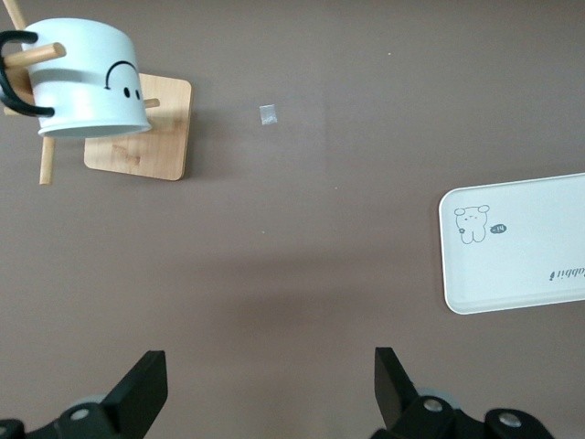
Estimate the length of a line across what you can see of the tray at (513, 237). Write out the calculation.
Physical span ~ 21.5 cm
Edge pixels: (508, 183), (523, 307)
Apparent span = sqrt((523 - 508)**2 + (307 - 183)**2) = 125 px
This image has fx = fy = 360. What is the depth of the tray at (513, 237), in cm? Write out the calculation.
Distance from the camera = focal length * physical span / apparent span = 360 * 21.5 / 125 = 61.9 cm
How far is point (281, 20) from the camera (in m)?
0.554
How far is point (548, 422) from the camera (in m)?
0.635
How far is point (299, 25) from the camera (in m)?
0.555
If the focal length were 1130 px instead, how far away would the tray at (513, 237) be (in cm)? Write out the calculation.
Distance from the camera = focal length * physical span / apparent span = 1130 * 21.5 / 125 = 194.4 cm
